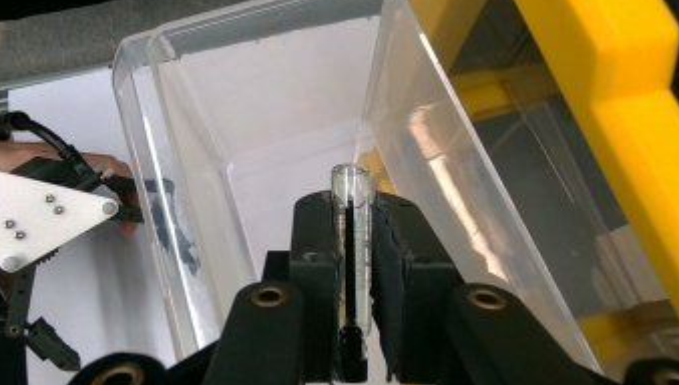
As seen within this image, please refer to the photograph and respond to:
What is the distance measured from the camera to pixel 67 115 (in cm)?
40.8

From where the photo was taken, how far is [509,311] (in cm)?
6.6

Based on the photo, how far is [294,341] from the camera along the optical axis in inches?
2.29

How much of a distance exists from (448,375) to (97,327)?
366mm

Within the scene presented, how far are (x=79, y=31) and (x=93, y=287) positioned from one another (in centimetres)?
105.4

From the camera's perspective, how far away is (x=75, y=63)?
110.3 cm

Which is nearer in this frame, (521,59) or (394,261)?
(394,261)

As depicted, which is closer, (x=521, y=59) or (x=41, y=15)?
(x=521, y=59)

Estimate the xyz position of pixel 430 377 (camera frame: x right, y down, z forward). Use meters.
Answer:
(0.016, 0.032, 0.076)

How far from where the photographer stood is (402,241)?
0.260ft

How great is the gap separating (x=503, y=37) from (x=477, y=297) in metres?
0.139

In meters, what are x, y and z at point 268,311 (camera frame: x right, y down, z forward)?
(-0.011, 0.018, 0.064)

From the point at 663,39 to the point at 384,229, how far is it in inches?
2.67

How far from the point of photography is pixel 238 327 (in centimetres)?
6.0

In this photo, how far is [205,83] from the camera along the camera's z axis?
136 mm

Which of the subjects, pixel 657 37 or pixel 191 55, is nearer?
pixel 657 37

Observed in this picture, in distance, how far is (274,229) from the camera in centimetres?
38.2
